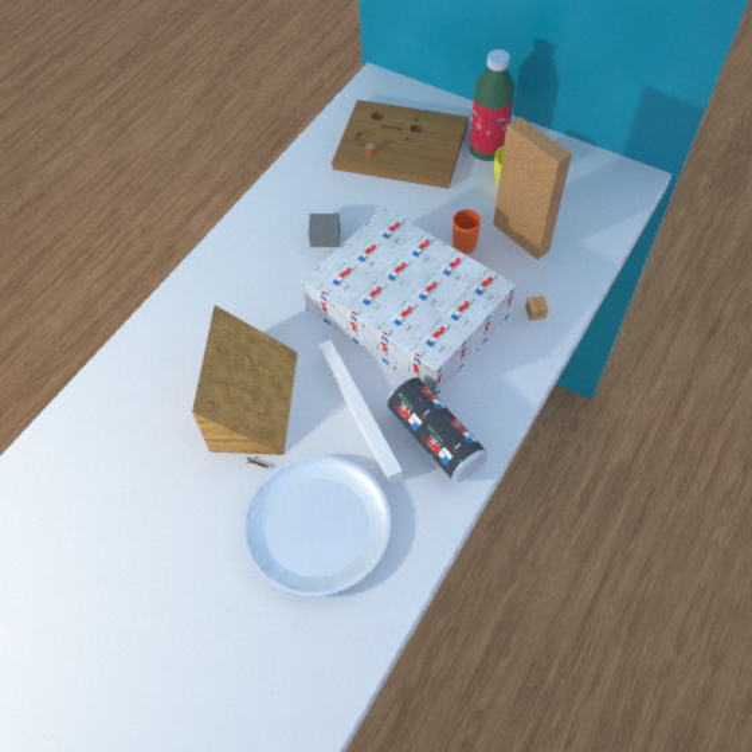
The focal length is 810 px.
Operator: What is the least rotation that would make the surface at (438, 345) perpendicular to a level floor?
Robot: around 90 deg
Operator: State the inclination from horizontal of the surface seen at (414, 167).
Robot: around 1 deg
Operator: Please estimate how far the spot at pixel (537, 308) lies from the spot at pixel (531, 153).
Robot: around 20 centimetres
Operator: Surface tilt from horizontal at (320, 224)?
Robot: around 0 deg
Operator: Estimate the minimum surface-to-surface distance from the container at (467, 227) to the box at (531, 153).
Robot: around 4 centimetres
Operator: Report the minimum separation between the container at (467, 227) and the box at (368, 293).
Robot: around 4 centimetres
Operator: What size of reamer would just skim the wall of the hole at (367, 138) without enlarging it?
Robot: around 4 centimetres
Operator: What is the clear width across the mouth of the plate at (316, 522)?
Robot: around 16 centimetres
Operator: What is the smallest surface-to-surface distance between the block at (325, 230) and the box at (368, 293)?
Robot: around 4 centimetres
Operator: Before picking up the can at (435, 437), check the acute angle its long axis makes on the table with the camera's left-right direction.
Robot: around 53 deg
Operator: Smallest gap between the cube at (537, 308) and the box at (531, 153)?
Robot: around 8 centimetres
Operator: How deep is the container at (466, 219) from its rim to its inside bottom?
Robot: around 5 centimetres
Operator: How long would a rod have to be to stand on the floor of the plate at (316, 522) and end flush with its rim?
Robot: around 1 centimetre
